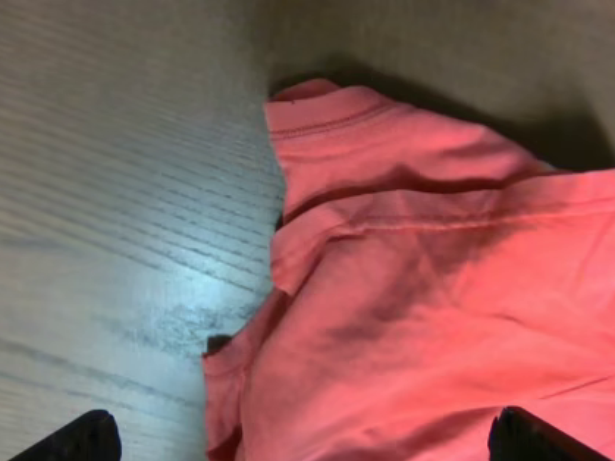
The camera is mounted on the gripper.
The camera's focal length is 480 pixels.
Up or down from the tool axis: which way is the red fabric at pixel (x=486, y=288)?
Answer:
Down
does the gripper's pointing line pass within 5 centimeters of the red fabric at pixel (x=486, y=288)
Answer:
No
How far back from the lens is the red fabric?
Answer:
23.4 centimeters
